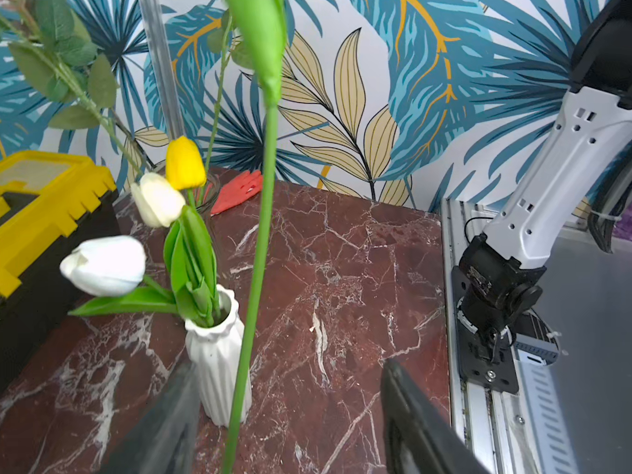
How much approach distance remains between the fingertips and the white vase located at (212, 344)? 14 cm.
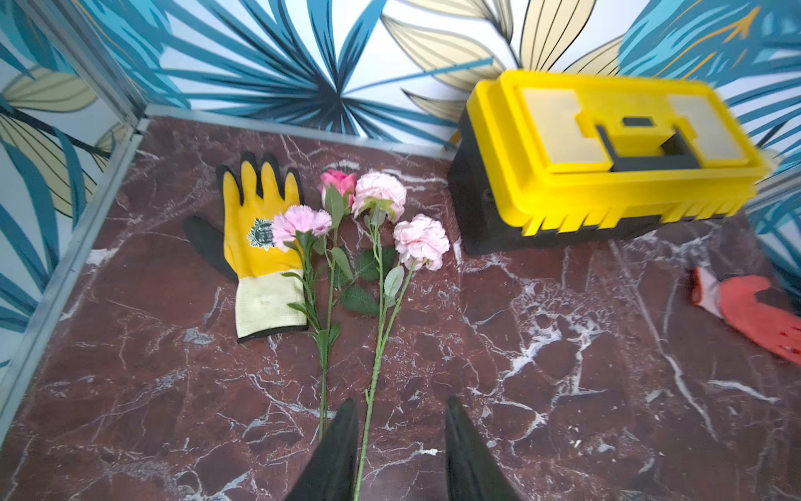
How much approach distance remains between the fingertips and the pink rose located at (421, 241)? 27 cm.
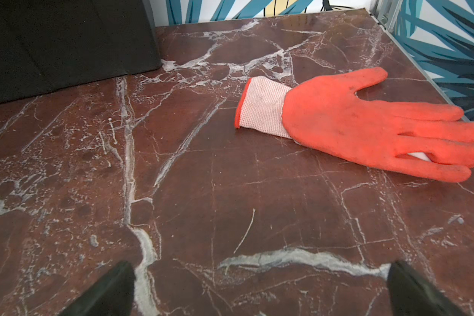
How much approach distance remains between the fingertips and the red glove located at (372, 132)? 15 cm.
